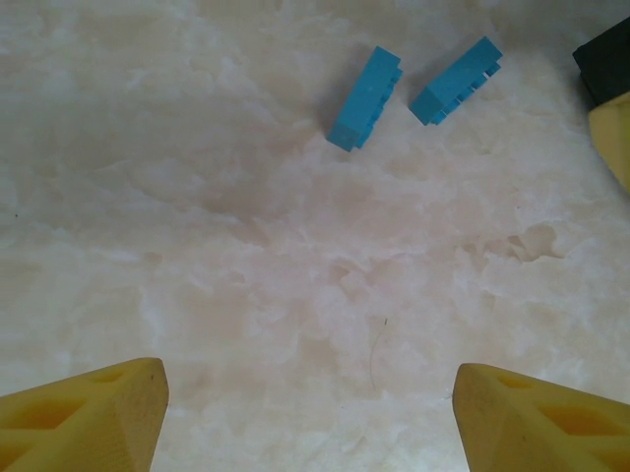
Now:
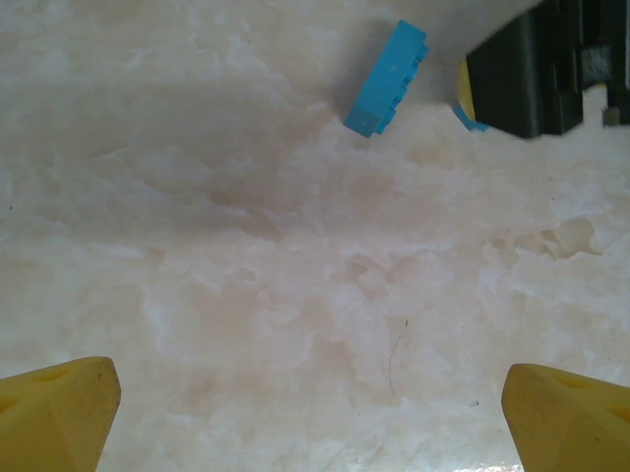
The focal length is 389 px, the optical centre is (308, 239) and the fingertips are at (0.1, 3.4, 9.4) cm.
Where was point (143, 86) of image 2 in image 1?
[141, 103]
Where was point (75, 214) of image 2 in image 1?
[77, 222]
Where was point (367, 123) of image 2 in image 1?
[348, 138]
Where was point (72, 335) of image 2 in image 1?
[72, 335]
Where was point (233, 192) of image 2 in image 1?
[225, 201]
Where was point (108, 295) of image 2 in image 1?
[107, 297]
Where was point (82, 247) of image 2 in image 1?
[82, 252]
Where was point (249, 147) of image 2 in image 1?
[240, 160]
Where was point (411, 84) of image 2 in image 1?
[388, 103]
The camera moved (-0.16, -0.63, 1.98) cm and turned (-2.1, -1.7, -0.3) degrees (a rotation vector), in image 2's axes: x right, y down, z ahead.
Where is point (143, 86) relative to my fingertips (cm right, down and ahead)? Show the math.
In image 1: (141, 103)
Lens distortion: small
With the camera's turn undone = (141, 103) rotated by (2.1, 1.7, 0.3) degrees = (153, 88)
Parallax in x = 153 − 143 = 10 px
Pixels from centre = 153 − 308 = -155 px
Depth = (focal length × move right − pixels from centre × move ahead) / parallax = (389 × (-0.16) − (-155) × 1.98) / 10 = (-62.24 − (-306.9)) / 10 = 244.66 / 10 = 24.5 cm
Right of the camera ≈ -10.5 cm
Down from the camera ≈ -9.8 cm
Offset = (right, down, depth) − fingertips = (-10.5, -9.8, 24.5) − (0.1, 3.4, 9.4) = (-10.6, -13.2, 15.1) cm
Between the fingers? no
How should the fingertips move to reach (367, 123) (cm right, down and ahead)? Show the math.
In image 1: (348, 138)
Lens distortion: small
With the camera's turn undone = (348, 138) rotated by (2.1, 1.7, 0.3) degrees = (361, 122)
Parallax in x = 361 − 367 = -6 px, too small to triangulate
Depth by eye ≈ 23.6 cm
Right of the camera = (x − centre x) × depth / focal length = (367 − 308) × 23.6 / 389 = 3.6 cm
Down from the camera = (y − centre y) × depth / focal length = (123 − 239) × 23.6 / 389 = -7.0 cm
Offset = (right, down, depth) − fingertips = (3.6, -7.0, 23.6) − (0.1, 3.4, 9.4) = (3.5, -10.4, 14.2) cm
Between the fingers? no
